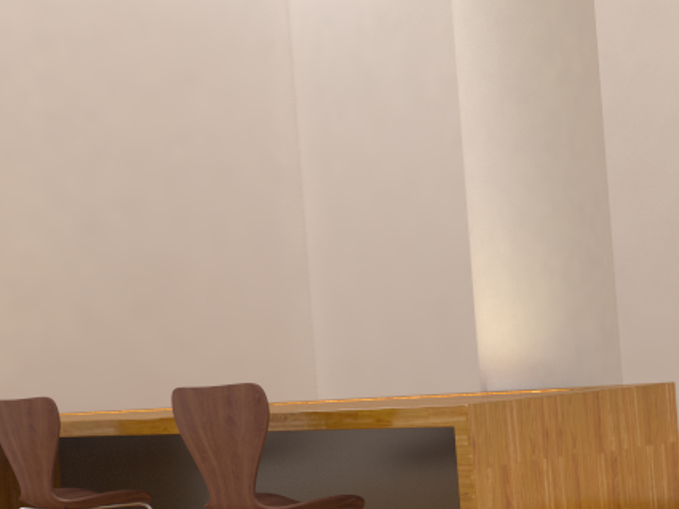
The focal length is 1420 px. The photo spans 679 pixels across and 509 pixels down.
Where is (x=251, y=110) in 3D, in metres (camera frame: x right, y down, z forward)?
(-0.45, -0.73, 7.43)

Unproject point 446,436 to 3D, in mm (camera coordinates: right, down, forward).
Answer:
(317, 541, 4176)

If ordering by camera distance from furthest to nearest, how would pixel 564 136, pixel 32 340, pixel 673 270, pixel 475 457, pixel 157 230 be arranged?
pixel 157 230 > pixel 32 340 > pixel 673 270 > pixel 564 136 > pixel 475 457

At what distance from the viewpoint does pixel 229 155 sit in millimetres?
7302

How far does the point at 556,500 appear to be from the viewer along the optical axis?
3.24 m

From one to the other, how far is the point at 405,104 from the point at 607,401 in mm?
3748

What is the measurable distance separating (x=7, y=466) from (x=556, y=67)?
294 cm

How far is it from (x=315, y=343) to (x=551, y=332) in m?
3.57

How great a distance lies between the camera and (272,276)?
7.39 m

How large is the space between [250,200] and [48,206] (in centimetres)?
114

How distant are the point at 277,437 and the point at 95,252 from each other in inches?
88.2

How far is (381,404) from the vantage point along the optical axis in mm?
3582

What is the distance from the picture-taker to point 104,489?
566 centimetres

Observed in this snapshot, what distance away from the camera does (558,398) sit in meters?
3.28

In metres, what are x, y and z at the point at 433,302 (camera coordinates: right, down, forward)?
(0.45, 0.23, 6.82)

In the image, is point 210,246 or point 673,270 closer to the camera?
point 673,270

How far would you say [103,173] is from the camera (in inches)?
269

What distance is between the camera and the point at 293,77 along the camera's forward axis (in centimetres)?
763

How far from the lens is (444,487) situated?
165 inches

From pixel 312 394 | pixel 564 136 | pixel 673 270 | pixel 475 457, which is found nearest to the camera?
pixel 475 457

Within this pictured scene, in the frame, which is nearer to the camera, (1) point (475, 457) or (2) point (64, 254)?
(1) point (475, 457)

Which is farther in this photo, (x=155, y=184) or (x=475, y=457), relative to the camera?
(x=155, y=184)

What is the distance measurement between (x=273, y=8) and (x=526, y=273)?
3.90 metres
